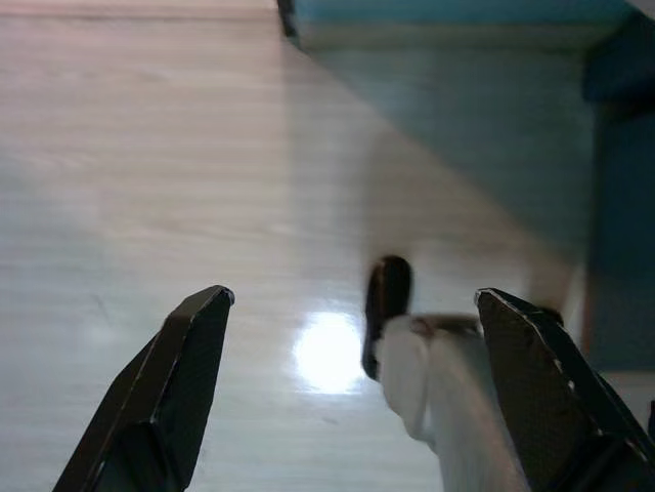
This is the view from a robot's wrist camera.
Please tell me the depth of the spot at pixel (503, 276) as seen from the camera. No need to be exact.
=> 64 centimetres
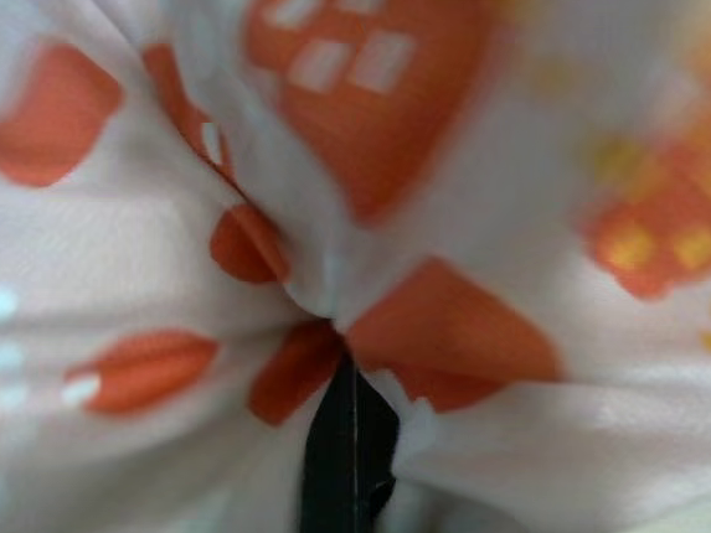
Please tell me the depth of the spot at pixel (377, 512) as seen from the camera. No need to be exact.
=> 7 centimetres
